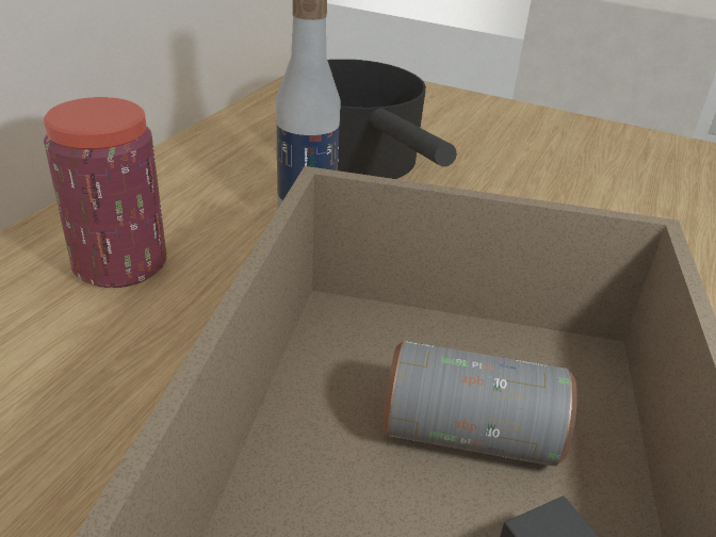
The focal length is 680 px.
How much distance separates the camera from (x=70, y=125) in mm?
535

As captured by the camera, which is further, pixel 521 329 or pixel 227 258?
pixel 227 258

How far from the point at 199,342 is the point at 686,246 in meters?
0.351

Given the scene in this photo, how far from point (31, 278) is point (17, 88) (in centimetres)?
18.3

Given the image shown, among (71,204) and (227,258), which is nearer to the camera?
(71,204)

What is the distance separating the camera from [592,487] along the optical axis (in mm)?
453

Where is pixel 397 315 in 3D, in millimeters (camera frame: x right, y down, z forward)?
(35, 42, 595)

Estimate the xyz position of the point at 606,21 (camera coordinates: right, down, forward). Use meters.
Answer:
(0.732, -0.725, 1.984)

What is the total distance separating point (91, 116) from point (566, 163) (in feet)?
1.931

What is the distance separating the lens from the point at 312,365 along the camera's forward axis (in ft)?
1.761

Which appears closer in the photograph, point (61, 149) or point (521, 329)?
point (61, 149)

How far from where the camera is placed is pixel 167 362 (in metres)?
0.536

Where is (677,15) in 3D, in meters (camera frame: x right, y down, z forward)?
(0.902, -0.714, 1.898)

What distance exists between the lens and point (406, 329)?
580 mm

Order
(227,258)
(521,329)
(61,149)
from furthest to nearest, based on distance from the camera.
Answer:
(227,258) → (521,329) → (61,149)

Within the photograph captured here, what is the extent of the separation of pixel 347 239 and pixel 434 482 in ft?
0.721

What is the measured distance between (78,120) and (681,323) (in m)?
0.471

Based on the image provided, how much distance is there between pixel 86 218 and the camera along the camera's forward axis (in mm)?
565

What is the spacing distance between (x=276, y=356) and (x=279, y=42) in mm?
680

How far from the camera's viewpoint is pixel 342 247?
1.925 ft

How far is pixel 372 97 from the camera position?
903 millimetres

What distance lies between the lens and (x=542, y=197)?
2.626 ft

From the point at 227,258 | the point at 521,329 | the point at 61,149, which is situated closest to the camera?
the point at 61,149
